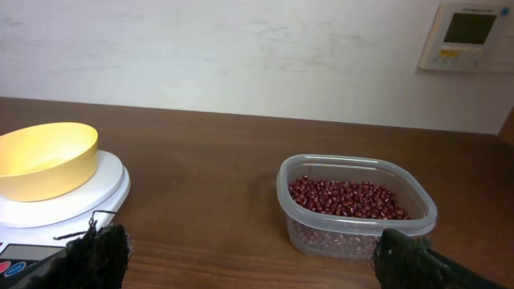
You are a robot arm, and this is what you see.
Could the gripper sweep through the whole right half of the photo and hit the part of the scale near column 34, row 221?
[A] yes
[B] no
B
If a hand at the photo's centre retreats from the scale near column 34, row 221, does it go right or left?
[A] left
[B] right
B
